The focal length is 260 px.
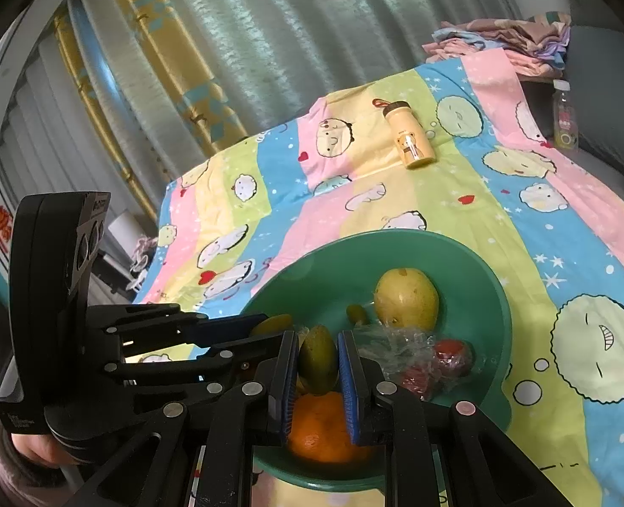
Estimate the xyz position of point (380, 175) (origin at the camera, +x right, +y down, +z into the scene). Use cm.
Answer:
(12.7, -14.7, 46.7)

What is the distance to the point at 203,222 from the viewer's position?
641mm

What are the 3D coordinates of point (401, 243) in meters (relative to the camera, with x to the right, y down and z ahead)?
(0.073, -0.009, 0.208)

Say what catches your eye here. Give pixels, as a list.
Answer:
- green bowl [467,273]
- large yellow pear [406,302]
- green-yellow fruit [276,320]

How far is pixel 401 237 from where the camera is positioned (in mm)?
206

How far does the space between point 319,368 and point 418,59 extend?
1055mm

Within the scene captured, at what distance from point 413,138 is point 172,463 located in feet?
1.800

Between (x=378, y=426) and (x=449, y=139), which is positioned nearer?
(x=378, y=426)

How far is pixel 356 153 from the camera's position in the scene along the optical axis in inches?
20.65

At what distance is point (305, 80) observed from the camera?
0.777 metres

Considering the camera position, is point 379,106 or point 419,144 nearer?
point 419,144

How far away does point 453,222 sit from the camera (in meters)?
0.284

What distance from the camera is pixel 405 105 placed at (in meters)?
0.473

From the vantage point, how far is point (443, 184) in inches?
14.14

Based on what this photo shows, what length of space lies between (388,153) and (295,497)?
57.5cm

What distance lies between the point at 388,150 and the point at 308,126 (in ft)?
0.613

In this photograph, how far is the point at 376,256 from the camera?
0.728 ft

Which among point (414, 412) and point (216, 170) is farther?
point (216, 170)
